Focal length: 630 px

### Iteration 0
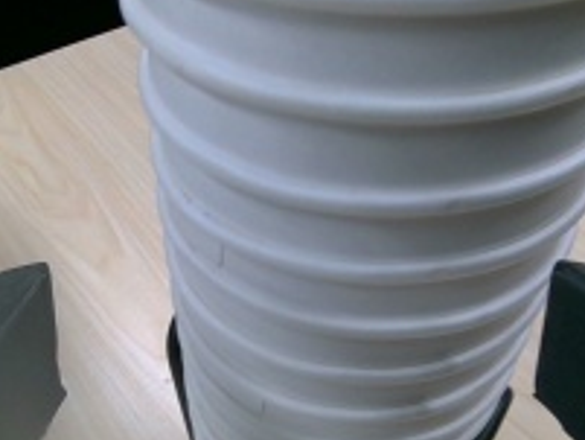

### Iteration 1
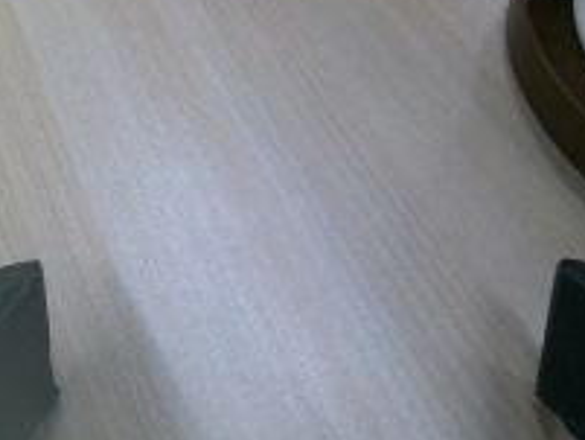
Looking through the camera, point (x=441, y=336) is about 108 mm away.
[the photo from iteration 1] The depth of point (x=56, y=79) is 134 mm.
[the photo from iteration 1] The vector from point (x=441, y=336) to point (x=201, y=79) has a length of 72 mm.
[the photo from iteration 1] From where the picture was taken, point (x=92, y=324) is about 105 mm away.
